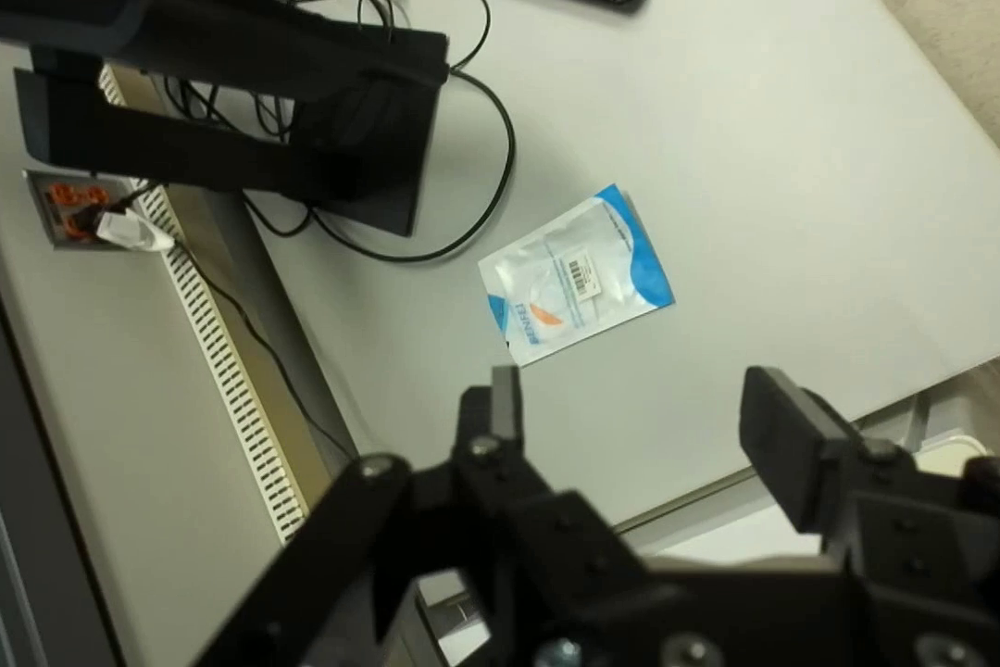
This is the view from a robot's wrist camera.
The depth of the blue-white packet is 75.7 cm.
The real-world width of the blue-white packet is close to 13.8 cm.
